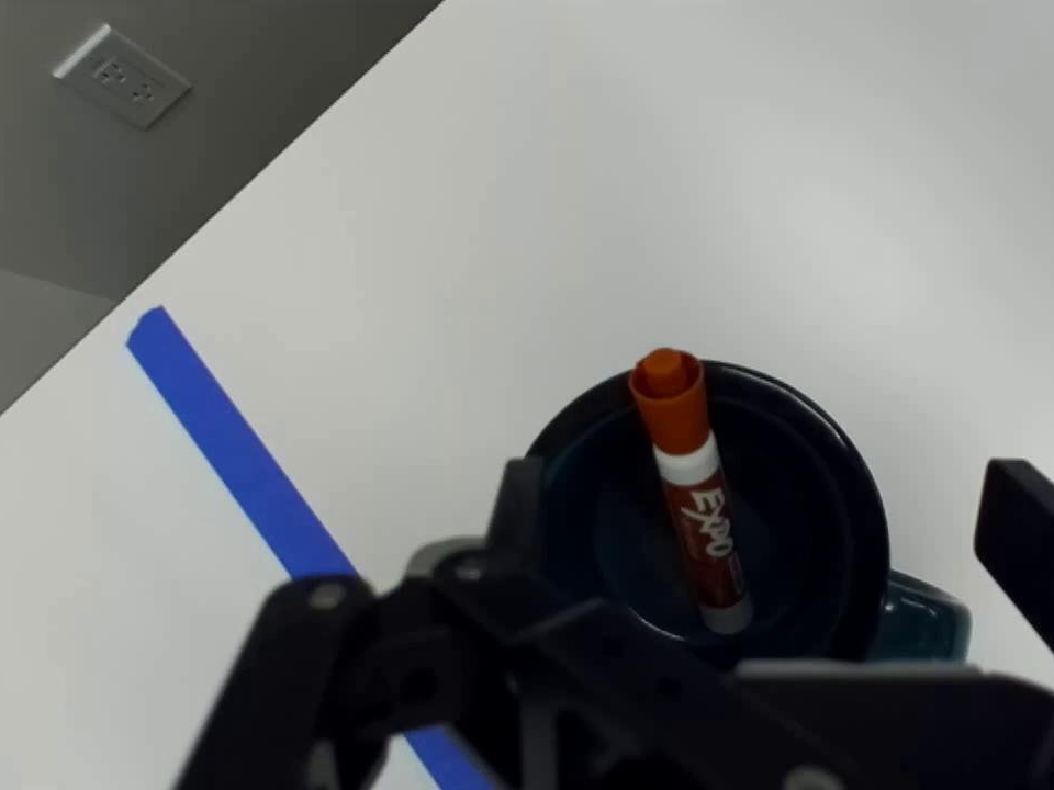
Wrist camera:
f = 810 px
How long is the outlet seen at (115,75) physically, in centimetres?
I make the outlet seen at (115,75) about 10.2 centimetres.
